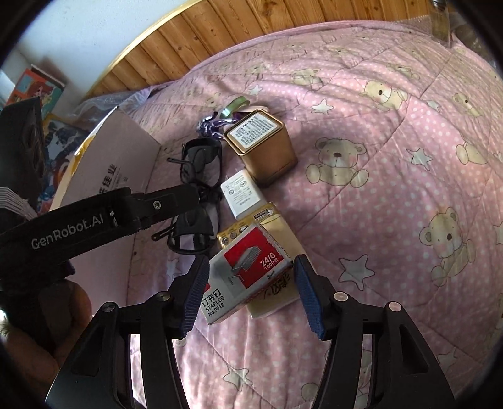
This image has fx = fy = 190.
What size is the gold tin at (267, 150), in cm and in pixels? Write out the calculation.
Real size: about 6.6 cm
Edge pixels: (244, 117), (284, 173)
Apparent size = sqrt((284 - 244)^2 + (173 - 117)^2) = 69 px
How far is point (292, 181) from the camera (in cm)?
17.6
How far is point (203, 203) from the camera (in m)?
0.187
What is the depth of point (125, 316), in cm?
6.1
